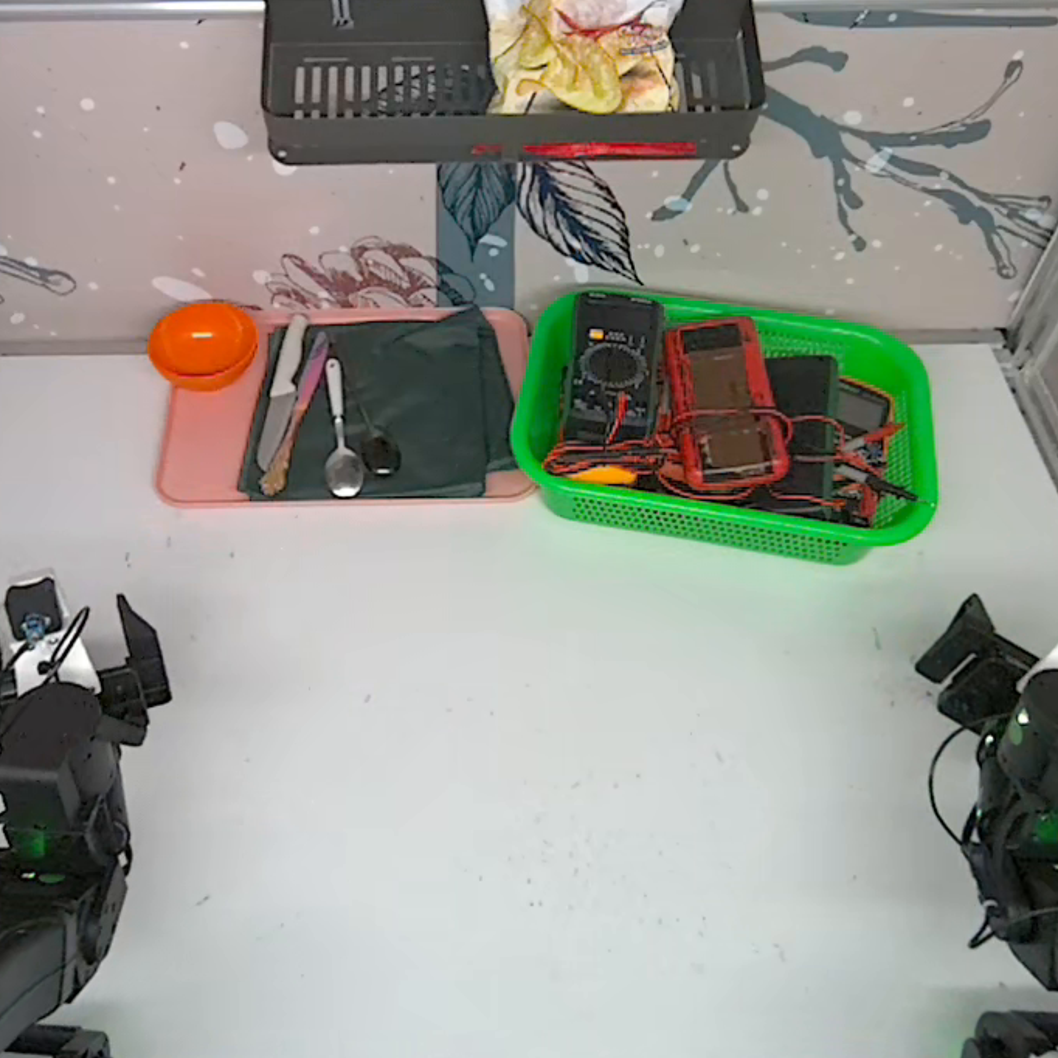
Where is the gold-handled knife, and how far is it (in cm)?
(283, 407), 117.0 cm
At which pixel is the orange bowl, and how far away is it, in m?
(196, 346), 1.179 m
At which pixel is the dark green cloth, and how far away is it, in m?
(432, 383), 1.183 m
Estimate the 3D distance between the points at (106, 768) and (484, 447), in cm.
54.1
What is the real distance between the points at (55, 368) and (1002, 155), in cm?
100.5
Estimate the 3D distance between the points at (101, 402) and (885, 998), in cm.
89.3
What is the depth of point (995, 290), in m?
1.244
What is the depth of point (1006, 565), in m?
1.061
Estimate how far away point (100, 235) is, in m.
1.171
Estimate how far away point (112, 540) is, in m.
1.079
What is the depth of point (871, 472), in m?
1.022
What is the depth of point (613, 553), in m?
1.050
